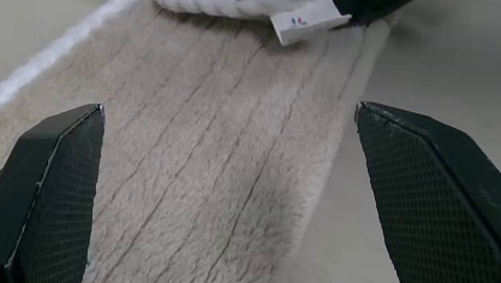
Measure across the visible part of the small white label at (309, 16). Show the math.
True size ≈ 1.2 cm
Endpoints: (305, 5), (316, 32)
Size in pixels = sqrt((316 - 305)^2 + (32 - 5)^2) = 29 px
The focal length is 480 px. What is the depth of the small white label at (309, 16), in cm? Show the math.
Depth = focal length * true size / size in pixels = 480 * 1.2 / 29 = 19.9 cm
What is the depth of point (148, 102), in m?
0.168
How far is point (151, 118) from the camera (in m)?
0.163
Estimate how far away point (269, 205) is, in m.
0.140
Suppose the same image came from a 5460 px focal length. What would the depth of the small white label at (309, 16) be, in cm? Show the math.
Depth = focal length * true size / size in pixels = 5460 * 1.2 / 29 = 225.9 cm
